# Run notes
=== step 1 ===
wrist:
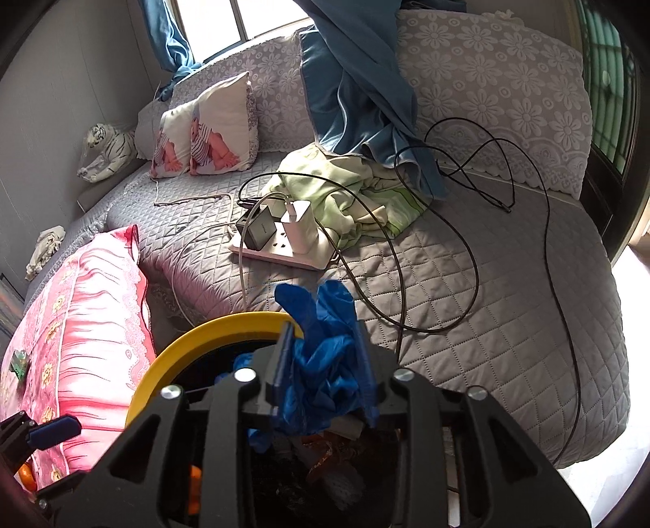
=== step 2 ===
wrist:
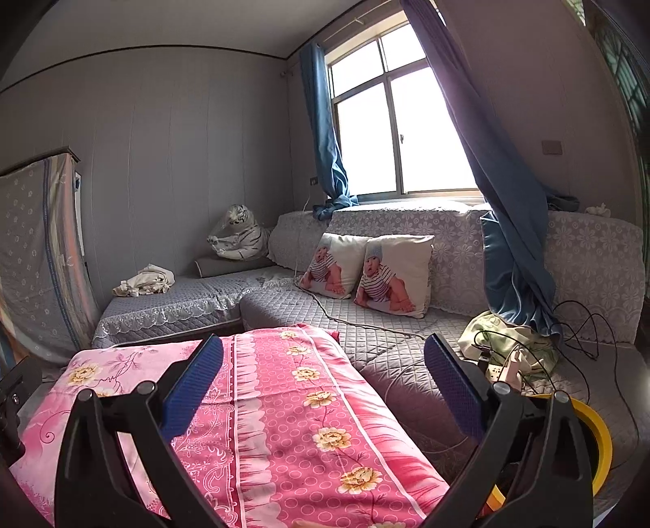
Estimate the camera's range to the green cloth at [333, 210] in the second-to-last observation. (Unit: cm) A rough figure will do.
40 cm
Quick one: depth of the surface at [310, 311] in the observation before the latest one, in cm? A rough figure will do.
11 cm
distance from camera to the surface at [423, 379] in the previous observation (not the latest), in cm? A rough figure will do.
7 cm
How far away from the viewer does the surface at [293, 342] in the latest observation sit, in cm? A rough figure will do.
57 cm
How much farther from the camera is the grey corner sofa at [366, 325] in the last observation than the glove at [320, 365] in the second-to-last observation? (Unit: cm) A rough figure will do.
85 cm
